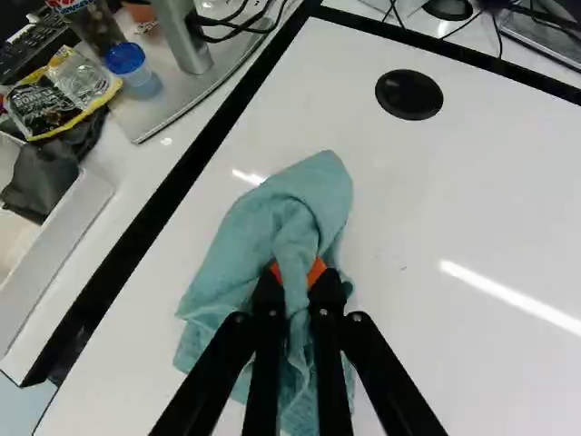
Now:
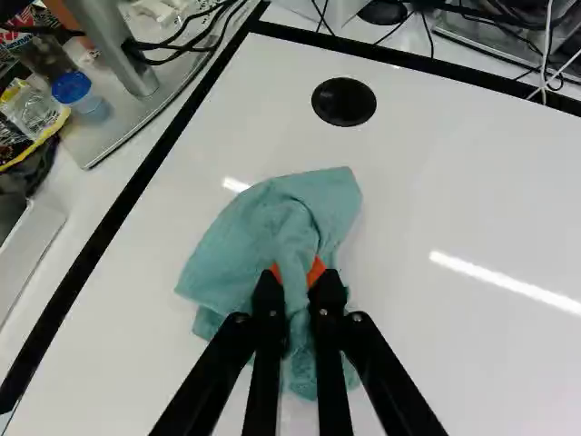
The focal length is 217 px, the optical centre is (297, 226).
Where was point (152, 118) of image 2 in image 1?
[203, 98]
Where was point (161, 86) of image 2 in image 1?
[213, 66]
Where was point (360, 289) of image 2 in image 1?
[426, 290]
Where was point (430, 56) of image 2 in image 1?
[498, 57]
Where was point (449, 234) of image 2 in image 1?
[518, 242]
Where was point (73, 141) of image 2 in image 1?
[122, 114]
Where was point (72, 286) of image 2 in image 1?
[119, 260]
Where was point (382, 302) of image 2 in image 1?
[448, 305]
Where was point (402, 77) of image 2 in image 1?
[469, 75]
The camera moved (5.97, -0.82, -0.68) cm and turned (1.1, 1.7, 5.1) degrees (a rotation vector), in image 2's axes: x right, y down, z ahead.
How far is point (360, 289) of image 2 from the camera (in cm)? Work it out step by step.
Same point in image 1: (426, 290)
Lens distortion: small
With the camera's turn undone = (426, 290) rotated by (-1.1, -1.7, -5.1) degrees = (423, 282)
Parallax in x = 423 − 360 = 63 px
Pixels from centre = 423 − 297 = 126 px
Depth = (focal length × move right − pixels from centre × move ahead) ÷ parallax = (217 × 5.97 − 126 × (-0.68)) ÷ 63 = (1295.49 − (-85.68)) ÷ 63 = 1381.17 ÷ 63 = 21.9 cm
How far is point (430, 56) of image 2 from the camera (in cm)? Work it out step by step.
Same point in image 1: (498, 57)
Lens distortion: too large to triangulate
Depth by eye ≈ 32.3 cm
